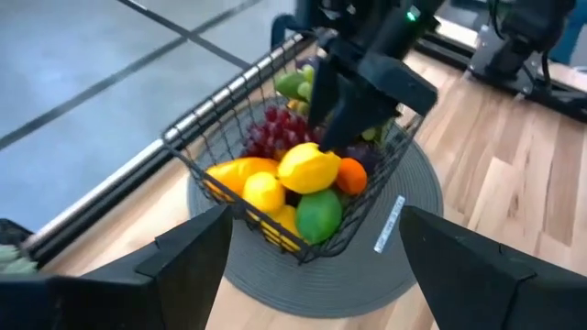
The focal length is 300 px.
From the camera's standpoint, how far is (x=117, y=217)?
1.246ft

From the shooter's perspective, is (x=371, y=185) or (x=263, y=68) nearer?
(x=371, y=185)

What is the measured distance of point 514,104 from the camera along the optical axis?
22.71 inches

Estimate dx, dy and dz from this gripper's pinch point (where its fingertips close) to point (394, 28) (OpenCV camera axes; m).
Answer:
(0.066, -0.126, 0.118)

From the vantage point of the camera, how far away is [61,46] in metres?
1.87

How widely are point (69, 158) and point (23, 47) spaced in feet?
3.37

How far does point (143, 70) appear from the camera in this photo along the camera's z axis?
5.919 feet

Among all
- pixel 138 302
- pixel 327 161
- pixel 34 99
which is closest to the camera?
pixel 138 302

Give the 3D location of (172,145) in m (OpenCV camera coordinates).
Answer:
(-0.180, -0.033, 0.435)

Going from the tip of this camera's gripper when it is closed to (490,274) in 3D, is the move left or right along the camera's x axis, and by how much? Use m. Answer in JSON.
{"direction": "right", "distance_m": 0.033}

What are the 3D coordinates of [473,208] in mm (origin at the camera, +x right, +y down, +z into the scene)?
(262, 60, 433)

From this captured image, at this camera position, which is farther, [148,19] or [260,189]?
[148,19]

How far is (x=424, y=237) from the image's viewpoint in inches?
3.57

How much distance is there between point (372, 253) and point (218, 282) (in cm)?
32.1

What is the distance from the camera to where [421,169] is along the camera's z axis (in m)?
0.47

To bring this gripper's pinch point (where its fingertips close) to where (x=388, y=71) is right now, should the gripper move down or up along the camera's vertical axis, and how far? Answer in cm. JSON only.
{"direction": "up", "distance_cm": 8.7}

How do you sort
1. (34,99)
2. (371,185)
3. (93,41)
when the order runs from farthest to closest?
(93,41)
(34,99)
(371,185)

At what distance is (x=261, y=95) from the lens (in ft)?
1.74

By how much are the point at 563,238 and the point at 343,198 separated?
33.1 cm

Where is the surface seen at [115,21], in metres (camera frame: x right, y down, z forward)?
(-1.271, -1.031, 2.073)

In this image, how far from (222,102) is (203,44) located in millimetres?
1742

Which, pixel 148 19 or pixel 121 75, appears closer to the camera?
pixel 121 75

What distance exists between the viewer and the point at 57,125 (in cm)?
151.2

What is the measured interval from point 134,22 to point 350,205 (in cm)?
236.6

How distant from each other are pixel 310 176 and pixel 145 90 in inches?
67.24

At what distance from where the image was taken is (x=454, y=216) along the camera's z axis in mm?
422

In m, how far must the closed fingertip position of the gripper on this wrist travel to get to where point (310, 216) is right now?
0.21
